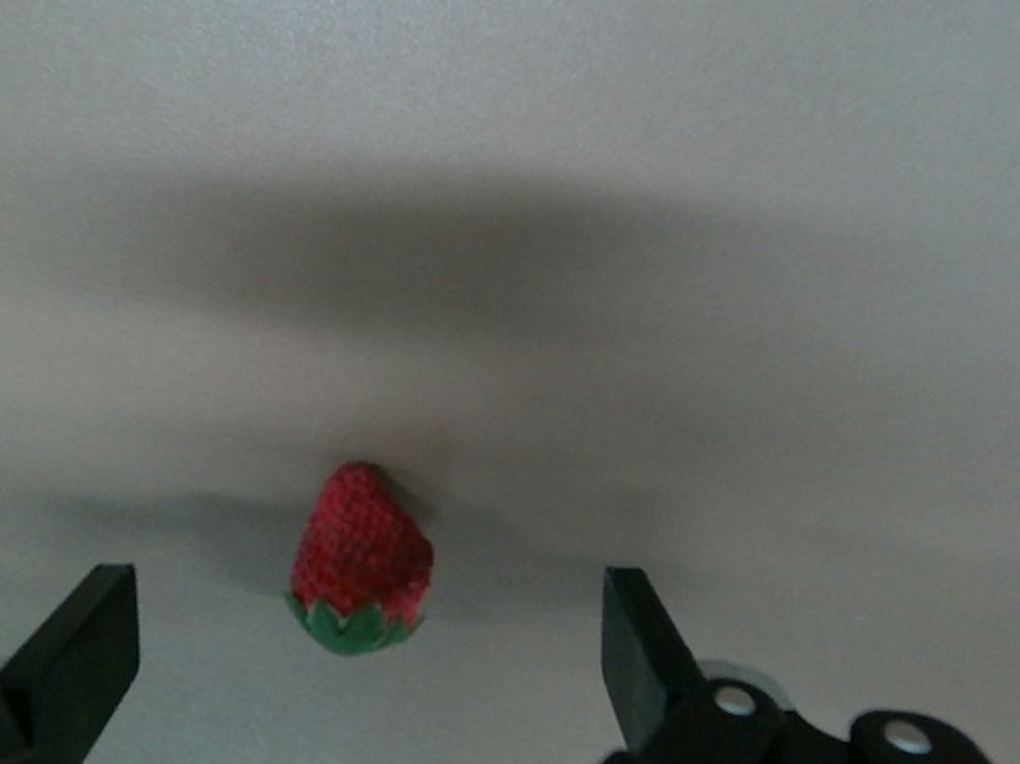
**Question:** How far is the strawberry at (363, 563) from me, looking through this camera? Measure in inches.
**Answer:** 6.5 inches.

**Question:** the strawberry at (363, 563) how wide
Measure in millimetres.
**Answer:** 29 millimetres.

